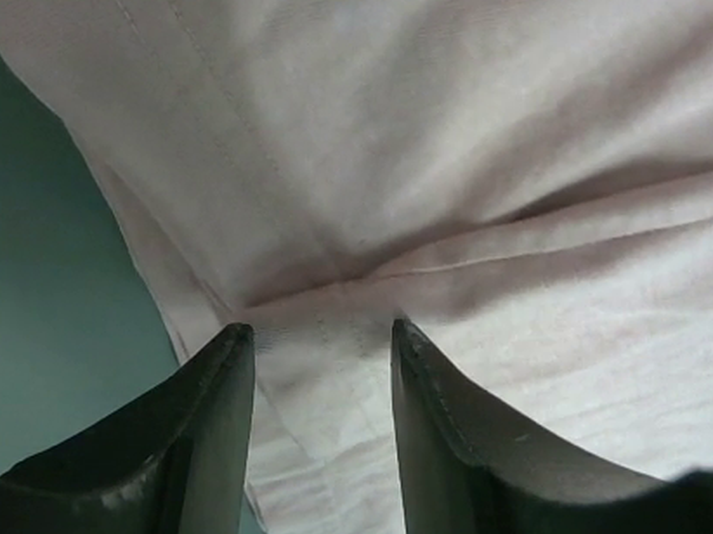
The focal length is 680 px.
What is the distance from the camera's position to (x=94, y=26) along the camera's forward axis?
3.90 inches

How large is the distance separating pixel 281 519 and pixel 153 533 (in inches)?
7.31

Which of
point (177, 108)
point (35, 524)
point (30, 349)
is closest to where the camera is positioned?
point (35, 524)

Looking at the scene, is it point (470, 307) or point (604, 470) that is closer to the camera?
point (604, 470)

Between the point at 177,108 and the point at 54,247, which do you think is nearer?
the point at 177,108

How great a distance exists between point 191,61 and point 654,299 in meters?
0.122

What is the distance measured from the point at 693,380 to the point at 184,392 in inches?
6.96

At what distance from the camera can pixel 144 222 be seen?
14.0 centimetres

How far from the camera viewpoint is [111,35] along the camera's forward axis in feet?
0.332

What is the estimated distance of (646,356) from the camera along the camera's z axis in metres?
0.205

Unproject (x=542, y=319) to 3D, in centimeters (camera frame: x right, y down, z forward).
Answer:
(4.4, 1.3, 16.6)

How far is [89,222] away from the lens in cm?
14.0

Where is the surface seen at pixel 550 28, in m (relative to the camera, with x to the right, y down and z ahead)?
(0.033, -0.041, 0.117)

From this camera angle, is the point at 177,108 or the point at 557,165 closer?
the point at 177,108

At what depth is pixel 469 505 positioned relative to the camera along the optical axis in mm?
69

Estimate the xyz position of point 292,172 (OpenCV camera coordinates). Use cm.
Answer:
(-1.3, -1.9, 13.5)

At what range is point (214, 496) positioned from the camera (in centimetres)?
9.8

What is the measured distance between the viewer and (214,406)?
0.099 meters

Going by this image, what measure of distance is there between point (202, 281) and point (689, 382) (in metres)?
0.158

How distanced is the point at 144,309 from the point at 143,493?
10.3cm

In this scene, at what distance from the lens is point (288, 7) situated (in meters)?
0.108

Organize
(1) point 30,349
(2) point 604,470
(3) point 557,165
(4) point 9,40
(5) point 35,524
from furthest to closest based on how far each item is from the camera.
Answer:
(1) point 30,349
(3) point 557,165
(4) point 9,40
(2) point 604,470
(5) point 35,524

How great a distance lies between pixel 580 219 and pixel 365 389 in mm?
73
